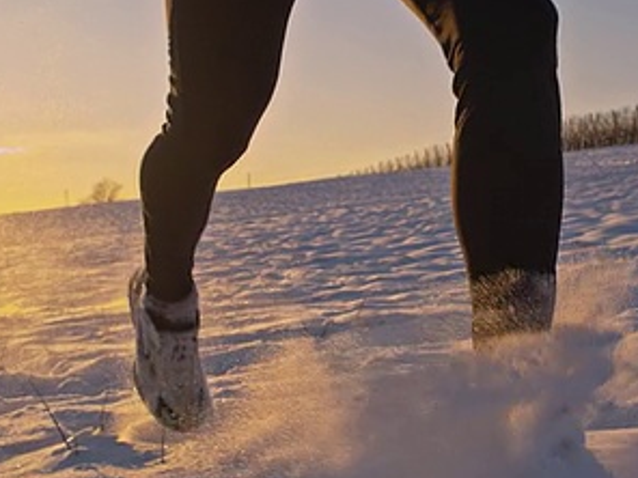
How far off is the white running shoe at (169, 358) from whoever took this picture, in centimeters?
Depth: 278.2 cm.
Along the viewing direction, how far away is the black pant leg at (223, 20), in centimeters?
263.5 cm, roughly.
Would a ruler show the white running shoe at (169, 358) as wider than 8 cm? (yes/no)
yes
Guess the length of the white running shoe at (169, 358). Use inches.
Best guess, 11.2 in.
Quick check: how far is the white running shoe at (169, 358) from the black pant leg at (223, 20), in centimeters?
It comes to 59.3 cm.
